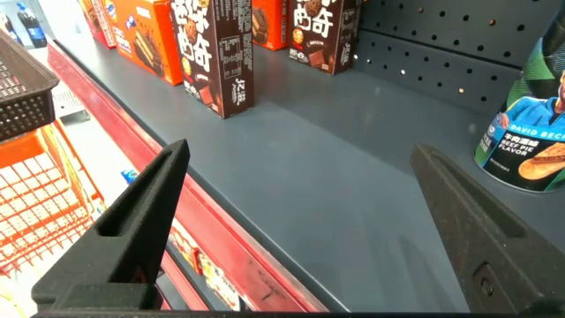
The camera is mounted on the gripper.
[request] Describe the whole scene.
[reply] A grey shelf with a red front edge and a perforated back panel runs across the view, with brown and orange boxes at the far end and a colourful snack package at the right. Two black gripper fingers reach in from the bottom of the picture. On the left are an orange shopping basket or cart and a dark brown basket.
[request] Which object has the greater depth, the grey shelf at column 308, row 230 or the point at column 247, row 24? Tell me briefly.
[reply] The point at column 247, row 24, by depth.
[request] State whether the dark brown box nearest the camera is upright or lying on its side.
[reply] Upright.
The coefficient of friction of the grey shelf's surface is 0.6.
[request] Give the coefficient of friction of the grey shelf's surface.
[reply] The coefficient of friction of the grey shelf's surface is 0.6.
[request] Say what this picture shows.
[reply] A black two-fingered gripper reaches over a grey store shelf that holds a few boxes and a bag of snacks.
